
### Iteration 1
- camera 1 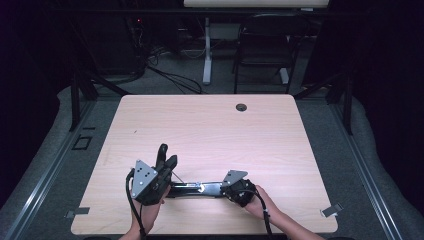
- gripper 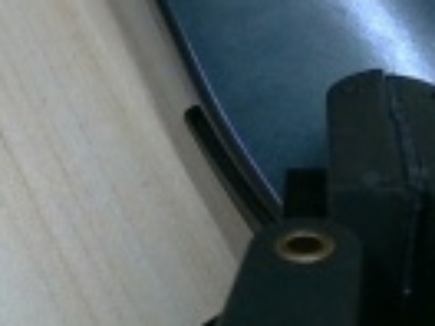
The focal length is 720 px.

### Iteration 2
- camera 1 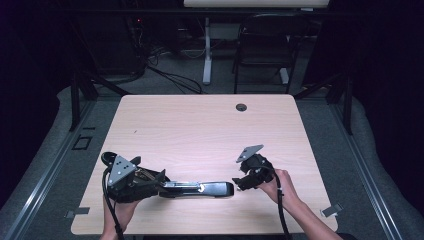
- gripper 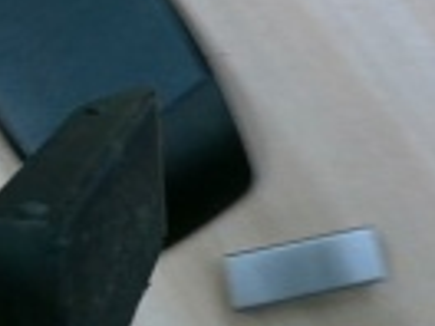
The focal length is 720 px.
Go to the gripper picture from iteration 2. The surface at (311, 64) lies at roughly 0.18m from the camera.
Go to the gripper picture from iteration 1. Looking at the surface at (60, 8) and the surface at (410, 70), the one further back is the surface at (60, 8).
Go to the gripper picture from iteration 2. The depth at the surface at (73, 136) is 0.09m.
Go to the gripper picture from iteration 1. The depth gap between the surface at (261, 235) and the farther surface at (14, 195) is 0.06m.
